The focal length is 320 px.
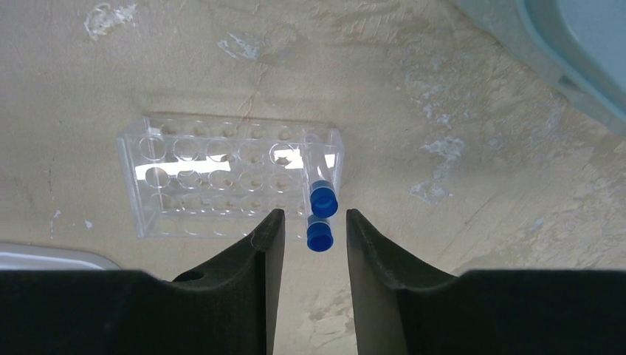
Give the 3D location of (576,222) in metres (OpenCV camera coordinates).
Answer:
(0.233, 0.036, 0.288)

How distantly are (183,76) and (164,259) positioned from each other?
15.6 cm

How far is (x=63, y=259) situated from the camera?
0.25 metres

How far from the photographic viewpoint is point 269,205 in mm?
251

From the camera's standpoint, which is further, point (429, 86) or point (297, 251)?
point (297, 251)

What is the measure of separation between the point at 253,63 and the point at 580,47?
0.17 metres

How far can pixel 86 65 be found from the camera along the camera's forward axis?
192 millimetres

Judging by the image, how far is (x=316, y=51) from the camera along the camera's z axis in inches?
7.82

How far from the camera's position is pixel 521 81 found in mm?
219

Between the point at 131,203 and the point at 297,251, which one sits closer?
the point at 131,203

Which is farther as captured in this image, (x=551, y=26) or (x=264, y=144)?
(x=264, y=144)

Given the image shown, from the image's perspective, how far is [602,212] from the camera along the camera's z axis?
0.932 ft

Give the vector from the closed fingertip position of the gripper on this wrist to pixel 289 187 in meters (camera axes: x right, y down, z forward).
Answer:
(-0.021, -0.012, 0.095)

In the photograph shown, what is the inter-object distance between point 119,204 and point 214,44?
14.1 cm

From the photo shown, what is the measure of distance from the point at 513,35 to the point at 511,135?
0.07 metres

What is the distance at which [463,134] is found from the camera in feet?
0.77

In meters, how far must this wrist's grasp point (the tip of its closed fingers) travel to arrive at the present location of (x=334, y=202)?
0.01

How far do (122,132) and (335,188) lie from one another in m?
0.15

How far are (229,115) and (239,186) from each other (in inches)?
2.15

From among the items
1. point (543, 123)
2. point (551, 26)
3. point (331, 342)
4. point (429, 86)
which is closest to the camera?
point (551, 26)

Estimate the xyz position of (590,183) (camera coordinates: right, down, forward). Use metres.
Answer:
(0.229, 0.000, 0.267)

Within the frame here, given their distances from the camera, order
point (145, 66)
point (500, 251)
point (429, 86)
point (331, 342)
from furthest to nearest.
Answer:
point (331, 342), point (500, 251), point (429, 86), point (145, 66)

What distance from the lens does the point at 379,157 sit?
0.24 metres

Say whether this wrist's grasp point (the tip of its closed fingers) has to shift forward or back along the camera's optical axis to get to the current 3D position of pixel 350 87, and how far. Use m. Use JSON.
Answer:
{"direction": "forward", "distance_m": 0.062}

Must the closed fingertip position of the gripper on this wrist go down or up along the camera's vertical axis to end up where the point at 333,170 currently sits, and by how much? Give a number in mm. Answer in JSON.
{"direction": "up", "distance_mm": 24}

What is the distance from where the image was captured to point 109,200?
238 mm

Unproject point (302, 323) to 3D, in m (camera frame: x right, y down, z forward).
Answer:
(-0.017, 0.143, 0.325)
